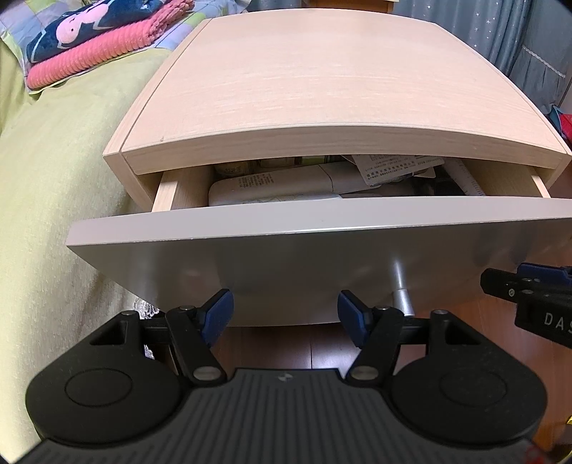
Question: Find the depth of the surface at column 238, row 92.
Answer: That's 7.1 in.

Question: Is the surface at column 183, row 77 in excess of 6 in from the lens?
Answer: yes

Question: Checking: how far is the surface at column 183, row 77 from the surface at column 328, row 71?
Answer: Straight line: 5.1 in.

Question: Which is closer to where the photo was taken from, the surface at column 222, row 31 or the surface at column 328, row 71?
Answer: The closer one is the surface at column 328, row 71.

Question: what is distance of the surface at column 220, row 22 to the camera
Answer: Maybe 13.0 in.

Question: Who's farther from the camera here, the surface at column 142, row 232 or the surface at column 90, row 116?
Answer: The surface at column 90, row 116 is deeper.

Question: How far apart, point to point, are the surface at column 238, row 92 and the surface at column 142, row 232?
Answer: Estimated: 5.1 in.

